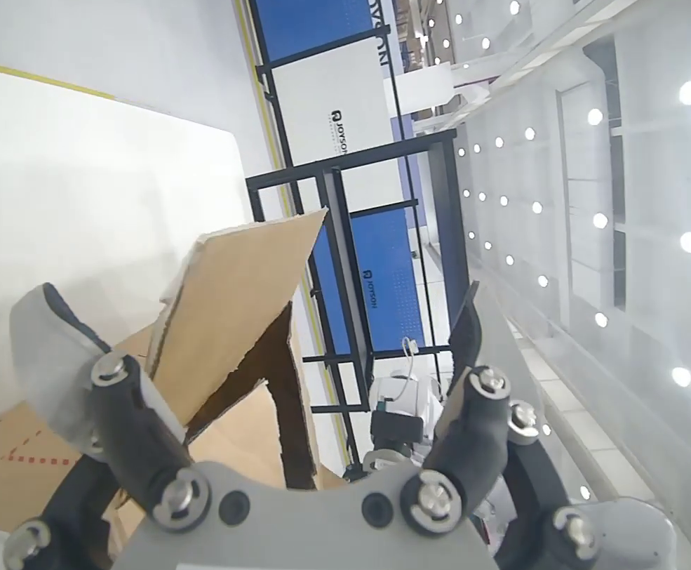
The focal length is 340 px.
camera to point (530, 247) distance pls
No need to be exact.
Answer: Approx. 6.0 m.
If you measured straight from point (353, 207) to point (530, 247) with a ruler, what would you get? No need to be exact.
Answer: Approx. 4.2 m.
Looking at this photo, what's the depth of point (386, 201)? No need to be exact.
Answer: Approx. 3.0 m.
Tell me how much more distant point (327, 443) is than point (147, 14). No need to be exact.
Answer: Approx. 1.7 m.
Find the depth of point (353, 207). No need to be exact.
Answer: Approx. 3.0 m.
